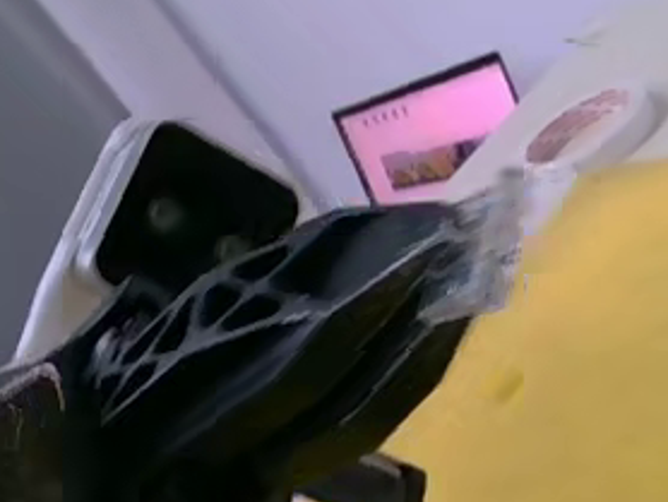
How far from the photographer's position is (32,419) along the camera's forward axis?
0.310 ft

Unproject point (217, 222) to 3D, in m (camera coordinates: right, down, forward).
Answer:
(-0.026, -0.006, 0.205)

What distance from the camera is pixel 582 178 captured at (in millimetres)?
566

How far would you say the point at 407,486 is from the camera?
169 mm

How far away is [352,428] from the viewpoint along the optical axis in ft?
0.40

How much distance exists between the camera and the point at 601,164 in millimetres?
616

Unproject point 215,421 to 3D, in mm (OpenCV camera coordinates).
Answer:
(-16, 23, 127)

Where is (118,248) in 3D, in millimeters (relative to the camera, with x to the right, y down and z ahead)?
(-45, 0, 196)

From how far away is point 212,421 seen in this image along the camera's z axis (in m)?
0.13

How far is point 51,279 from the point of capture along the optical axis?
19.1cm

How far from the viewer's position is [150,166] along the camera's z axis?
198 millimetres

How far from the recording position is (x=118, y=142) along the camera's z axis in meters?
0.20
